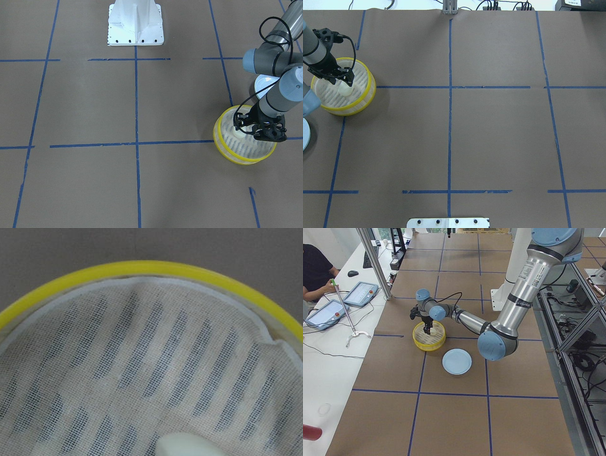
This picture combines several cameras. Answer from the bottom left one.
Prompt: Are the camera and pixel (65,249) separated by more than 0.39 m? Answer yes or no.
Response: no

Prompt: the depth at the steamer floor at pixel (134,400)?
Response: 0.182 m

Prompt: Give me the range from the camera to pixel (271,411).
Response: 0.183 m

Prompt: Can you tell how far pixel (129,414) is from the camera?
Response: 0.182 m

